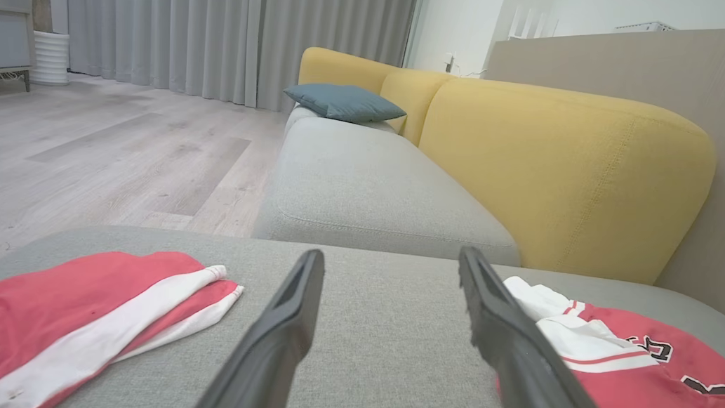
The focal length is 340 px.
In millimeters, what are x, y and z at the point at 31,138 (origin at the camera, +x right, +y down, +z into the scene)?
(-1496, -295, 1614)

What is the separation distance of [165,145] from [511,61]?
1.815 m

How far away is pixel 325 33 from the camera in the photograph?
11.567ft

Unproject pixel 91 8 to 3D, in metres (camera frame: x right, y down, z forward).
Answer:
(-2.422, -1.755, 3.240)

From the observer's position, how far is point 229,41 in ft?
11.251

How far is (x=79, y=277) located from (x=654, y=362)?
48.6 cm

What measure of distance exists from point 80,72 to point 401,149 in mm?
3655

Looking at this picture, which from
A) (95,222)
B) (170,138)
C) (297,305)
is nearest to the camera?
(297,305)

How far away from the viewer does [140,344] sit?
0.822 feet

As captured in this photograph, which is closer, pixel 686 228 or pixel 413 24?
pixel 686 228

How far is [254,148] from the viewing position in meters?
2.220

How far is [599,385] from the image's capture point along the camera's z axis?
24.3 cm

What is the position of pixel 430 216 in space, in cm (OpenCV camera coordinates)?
(14.3, 2.7, 71.1)

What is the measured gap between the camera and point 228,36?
11.212 feet

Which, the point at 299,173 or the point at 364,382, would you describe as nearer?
the point at 364,382

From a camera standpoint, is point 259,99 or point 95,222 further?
point 259,99

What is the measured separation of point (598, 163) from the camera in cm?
63.0

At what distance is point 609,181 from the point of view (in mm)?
619

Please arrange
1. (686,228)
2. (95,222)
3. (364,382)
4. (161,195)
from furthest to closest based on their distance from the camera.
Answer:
(161,195)
(95,222)
(686,228)
(364,382)

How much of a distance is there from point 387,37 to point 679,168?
3.405 metres

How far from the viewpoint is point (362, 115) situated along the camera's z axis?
1726 mm

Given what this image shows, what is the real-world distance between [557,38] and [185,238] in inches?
57.66

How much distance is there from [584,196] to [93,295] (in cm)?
75.5
